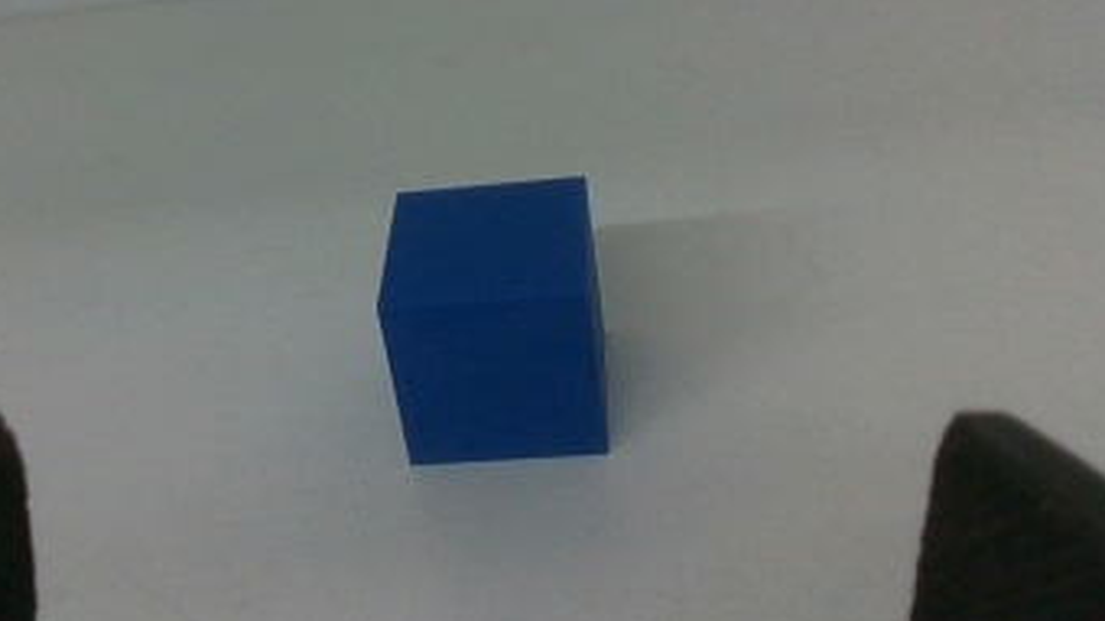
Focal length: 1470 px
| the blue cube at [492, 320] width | 2.0 inches. |
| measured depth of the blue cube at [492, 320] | 13.2 inches. |
